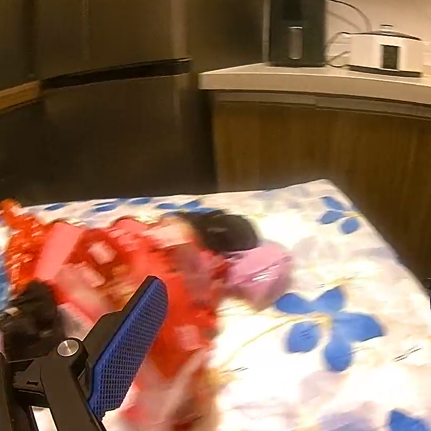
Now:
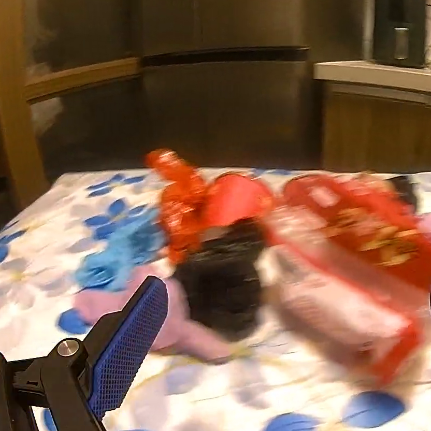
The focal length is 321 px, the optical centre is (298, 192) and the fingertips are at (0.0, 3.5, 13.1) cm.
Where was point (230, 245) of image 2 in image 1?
[25, 305]
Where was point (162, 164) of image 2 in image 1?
[10, 214]
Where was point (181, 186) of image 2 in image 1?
[24, 235]
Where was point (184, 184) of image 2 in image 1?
[26, 232]
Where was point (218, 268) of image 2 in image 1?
[17, 326]
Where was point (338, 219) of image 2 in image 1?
[113, 276]
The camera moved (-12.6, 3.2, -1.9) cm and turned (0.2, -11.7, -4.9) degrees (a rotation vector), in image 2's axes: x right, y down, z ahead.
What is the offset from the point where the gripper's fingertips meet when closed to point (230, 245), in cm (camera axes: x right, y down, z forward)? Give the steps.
In image 1: (25, 305)
Lens distortion: too large to triangulate
Depth ~ 21.6 cm
Right of the camera ~ -4.7 cm
Down from the camera ~ 3.7 cm
From the fingertips = (right, down, depth) - fingertips = (-4.7, 3.7, 21.6) - (0.0, 3.5, 13.1) = (-4.7, 0.2, 8.5) cm
Between the fingers? no
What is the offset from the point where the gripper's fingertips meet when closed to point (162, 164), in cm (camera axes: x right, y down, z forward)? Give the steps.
In image 1: (10, 214)
Lens distortion: too large to triangulate
Depth ~ 34.1 cm
Right of the camera ~ -15.4 cm
Down from the camera ~ -3.1 cm
From the fingertips = (right, down, depth) - fingertips = (-15.4, -3.1, 34.1) - (0.0, 3.5, 13.1) = (-15.4, -6.6, 21.0) cm
Between the fingers? no
